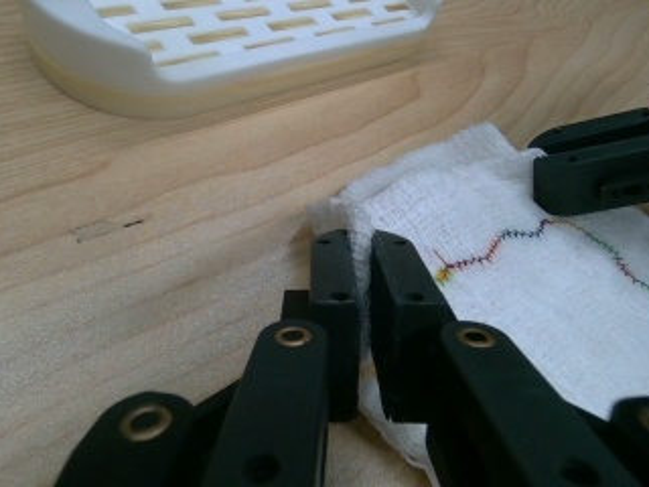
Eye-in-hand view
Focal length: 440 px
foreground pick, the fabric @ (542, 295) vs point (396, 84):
The fabric @ (542, 295)
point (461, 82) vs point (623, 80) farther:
Point (623, 80)
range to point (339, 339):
7.4 centimetres
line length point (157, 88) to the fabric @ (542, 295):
12.1 centimetres
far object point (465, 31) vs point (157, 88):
Point (465, 31)
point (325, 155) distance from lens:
14.8 centimetres
